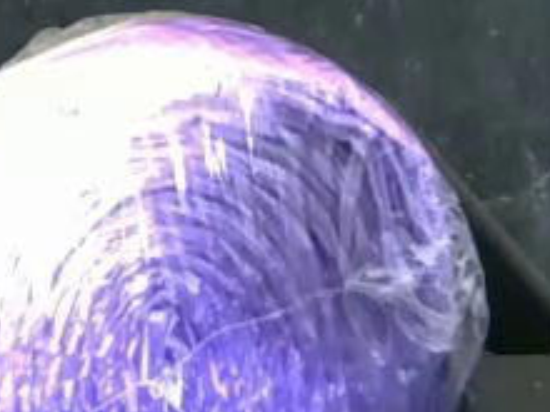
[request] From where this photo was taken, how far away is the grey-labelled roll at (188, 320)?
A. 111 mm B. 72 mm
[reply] B
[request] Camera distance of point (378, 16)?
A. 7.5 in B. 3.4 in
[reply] A
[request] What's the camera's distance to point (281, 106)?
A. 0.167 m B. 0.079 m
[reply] B
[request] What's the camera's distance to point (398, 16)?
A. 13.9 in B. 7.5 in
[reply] B
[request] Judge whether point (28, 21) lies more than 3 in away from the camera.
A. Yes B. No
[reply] A
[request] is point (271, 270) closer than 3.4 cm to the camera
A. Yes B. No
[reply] B
